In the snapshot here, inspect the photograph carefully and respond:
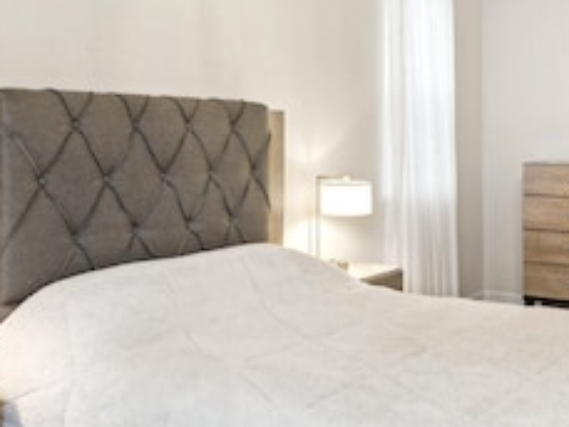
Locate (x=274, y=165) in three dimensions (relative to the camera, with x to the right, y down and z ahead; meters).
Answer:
(-0.03, -0.23, 3.69)

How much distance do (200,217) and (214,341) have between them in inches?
35.8

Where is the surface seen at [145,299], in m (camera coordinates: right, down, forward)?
(-0.42, 0.27, 2.61)

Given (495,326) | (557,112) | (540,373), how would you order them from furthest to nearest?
(557,112), (495,326), (540,373)

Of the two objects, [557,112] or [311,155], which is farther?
[557,112]

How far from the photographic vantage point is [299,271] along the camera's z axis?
123 inches

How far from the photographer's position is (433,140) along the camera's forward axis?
16.2 ft

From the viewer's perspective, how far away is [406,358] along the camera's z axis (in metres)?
2.19

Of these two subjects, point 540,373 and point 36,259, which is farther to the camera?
point 36,259

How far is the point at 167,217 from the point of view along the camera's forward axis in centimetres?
314

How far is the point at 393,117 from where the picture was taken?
459 centimetres

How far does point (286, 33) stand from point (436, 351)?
2.18 metres

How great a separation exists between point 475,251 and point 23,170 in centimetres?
372

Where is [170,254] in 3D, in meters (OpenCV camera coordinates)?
(-0.42, 0.15, 3.14)

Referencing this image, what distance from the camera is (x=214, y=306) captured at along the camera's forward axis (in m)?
2.72

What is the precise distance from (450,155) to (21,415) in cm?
339

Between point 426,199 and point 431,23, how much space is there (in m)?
1.14

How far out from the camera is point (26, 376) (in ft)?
8.06

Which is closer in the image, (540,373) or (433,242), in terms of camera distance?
(540,373)

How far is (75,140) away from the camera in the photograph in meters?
2.86

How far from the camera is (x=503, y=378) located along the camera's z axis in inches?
77.6

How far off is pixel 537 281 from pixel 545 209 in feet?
1.61

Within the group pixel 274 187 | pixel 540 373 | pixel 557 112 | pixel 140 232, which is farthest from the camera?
pixel 557 112
